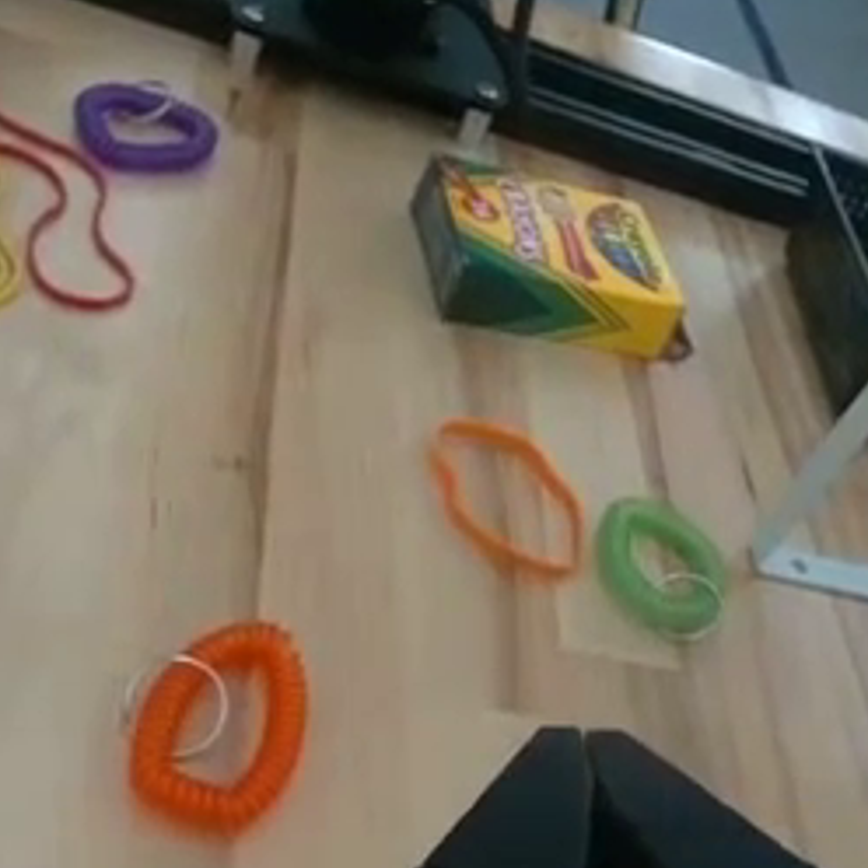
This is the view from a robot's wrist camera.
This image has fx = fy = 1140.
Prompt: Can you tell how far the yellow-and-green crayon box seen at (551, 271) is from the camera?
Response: Its depth is about 16.9 inches.

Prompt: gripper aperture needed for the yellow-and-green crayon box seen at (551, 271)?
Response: The yellow-and-green crayon box seen at (551, 271): about 4.1 inches.

